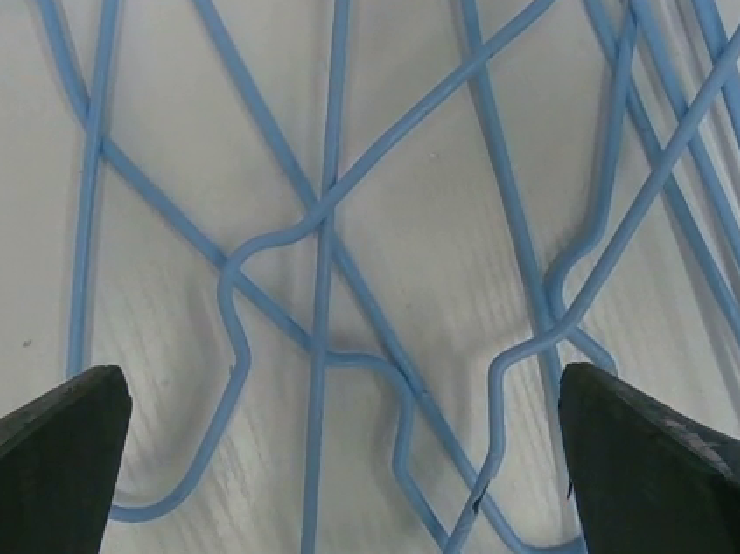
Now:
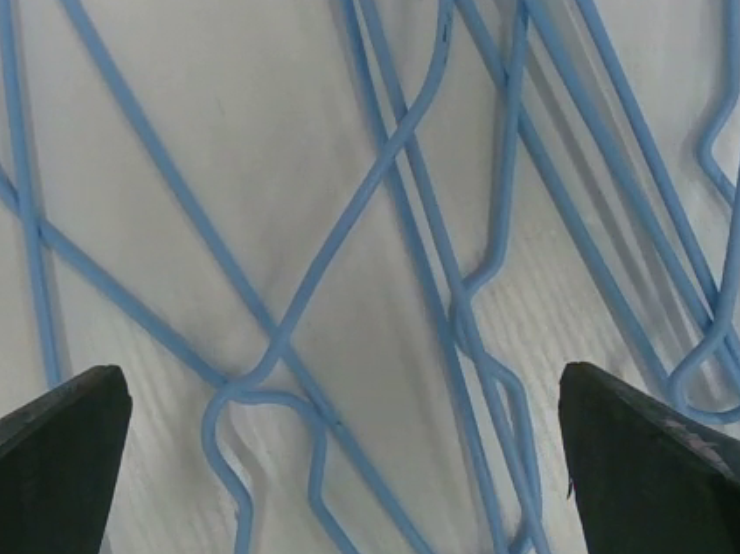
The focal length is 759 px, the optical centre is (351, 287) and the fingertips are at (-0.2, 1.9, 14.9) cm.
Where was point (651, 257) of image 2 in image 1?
out of view
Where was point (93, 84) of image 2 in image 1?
[186, 14]
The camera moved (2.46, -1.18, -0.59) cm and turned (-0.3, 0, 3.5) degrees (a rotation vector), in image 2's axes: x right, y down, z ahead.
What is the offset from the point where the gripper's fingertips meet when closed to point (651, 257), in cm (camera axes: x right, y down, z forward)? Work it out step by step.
Same point in image 1: out of view, so can't triangulate
Depth by eye ~ 21.0 cm
Right of the camera = (x - centre x) * depth / focal length = (651 - 351) * 21.0 / 759 = 8.3 cm
Down from the camera = (y - centre y) * depth / focal length = (257 - 287) * 21.0 / 759 = -0.8 cm
Offset = (right, down, depth) - fingertips = (8.3, -0.8, 21.0) - (-0.2, 1.9, 14.9) = (8.5, -2.7, 6.1) cm
Would closing now pinch that exact spot? no
